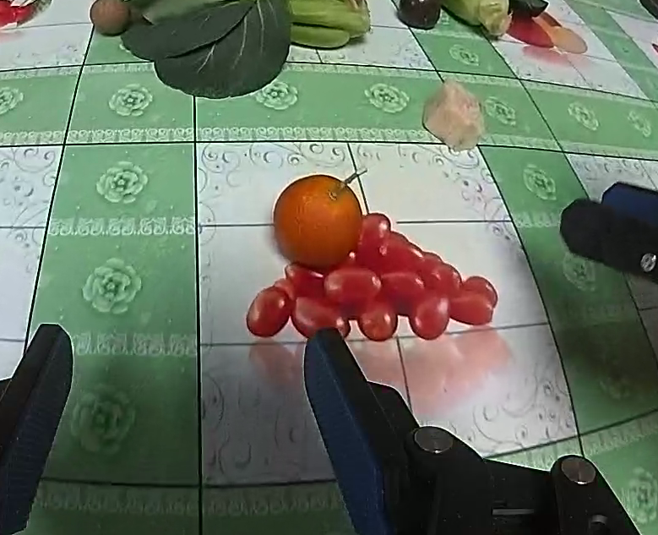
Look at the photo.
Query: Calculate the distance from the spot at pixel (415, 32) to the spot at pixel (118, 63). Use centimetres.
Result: 18.2 cm
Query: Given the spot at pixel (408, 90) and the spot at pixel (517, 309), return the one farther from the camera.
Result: The spot at pixel (408, 90)
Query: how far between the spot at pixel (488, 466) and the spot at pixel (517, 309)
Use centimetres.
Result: 12.3 cm
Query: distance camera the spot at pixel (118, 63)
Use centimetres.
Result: 23.6 cm
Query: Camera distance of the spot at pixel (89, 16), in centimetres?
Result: 26.0 cm
